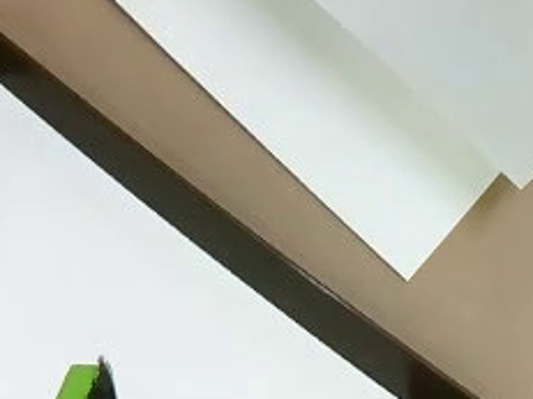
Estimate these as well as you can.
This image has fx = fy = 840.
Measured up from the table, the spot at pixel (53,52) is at 0.0 inches.
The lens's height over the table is 17.0 inches.
